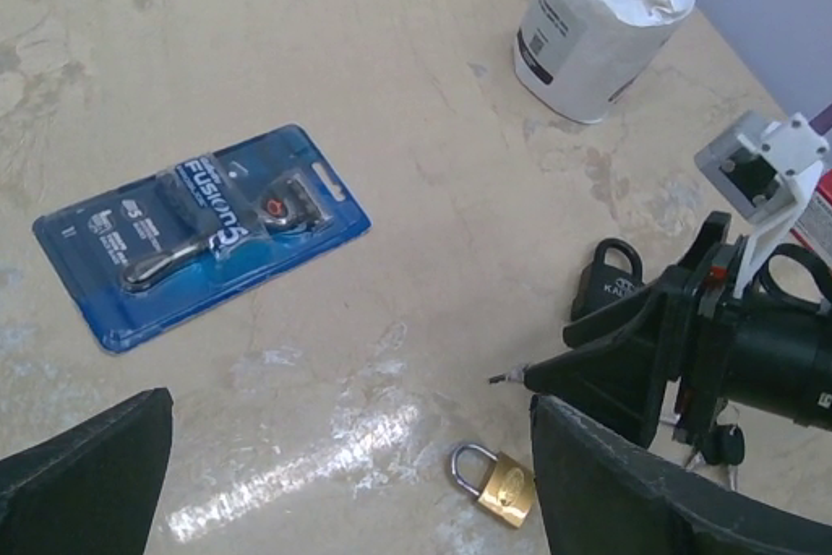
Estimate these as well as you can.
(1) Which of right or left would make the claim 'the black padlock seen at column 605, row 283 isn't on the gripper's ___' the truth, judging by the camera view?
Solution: left
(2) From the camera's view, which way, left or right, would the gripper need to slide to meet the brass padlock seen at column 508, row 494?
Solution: right
